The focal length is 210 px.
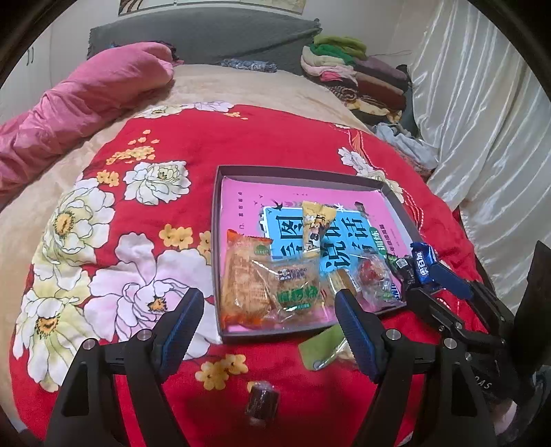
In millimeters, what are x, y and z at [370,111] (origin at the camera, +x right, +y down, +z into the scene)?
(791, -990, 1357)

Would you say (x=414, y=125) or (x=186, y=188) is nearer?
(x=186, y=188)

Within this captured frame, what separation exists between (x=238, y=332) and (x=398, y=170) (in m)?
0.55

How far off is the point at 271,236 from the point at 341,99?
5.028ft

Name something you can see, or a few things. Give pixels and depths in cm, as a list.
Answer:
- tray (296, 172): 31.8 cm
- green packet (319, 349): 16.3 cm

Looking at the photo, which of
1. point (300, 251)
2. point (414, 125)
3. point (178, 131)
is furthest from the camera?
point (414, 125)

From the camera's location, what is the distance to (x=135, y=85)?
1.405 feet

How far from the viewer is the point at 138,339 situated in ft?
0.22

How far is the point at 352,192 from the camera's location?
350mm

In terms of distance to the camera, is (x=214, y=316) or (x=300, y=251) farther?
(x=300, y=251)

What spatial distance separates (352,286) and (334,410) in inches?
5.19

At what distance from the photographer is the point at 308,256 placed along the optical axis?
19.5 cm

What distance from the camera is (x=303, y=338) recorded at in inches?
7.28

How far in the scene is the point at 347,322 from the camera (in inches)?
3.70

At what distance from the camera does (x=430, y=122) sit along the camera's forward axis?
121.1 cm

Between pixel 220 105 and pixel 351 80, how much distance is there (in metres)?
1.35

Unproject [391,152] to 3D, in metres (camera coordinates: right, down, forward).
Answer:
(0.380, -0.263, 0.559)

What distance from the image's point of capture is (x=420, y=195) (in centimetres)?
40.9
